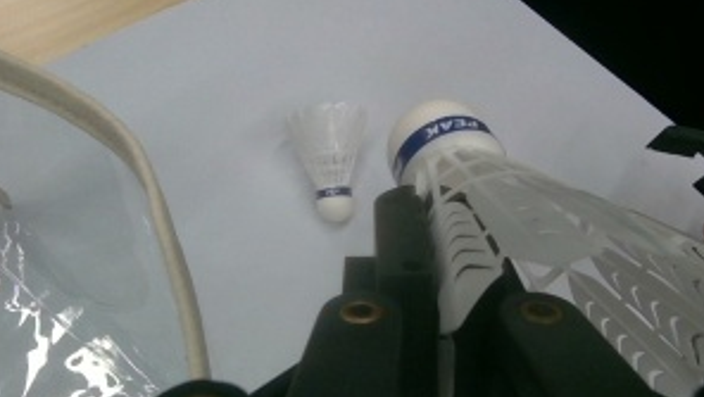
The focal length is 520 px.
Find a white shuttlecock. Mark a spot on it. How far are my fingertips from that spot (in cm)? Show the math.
Where the fingertips would meet: pixel (415, 231), depth ~ 11.4 cm
White shuttlecock: pixel (327, 124), depth ~ 35.9 cm
Forward = object depth - fingertip depth = 35.9 - 11.4 = 24.5 cm
Right of the fingertips ~ -4.1 cm
Down from the fingertips ~ -5.8 cm
Total distance = sqrt(forward**2 + right**2 + down**2) = sqrt(24.5**2 + (-4.1)**2 + (-5.8)**2) = 25.5 cm
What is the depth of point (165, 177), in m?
0.358
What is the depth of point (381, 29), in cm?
48.7
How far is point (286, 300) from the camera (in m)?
0.341
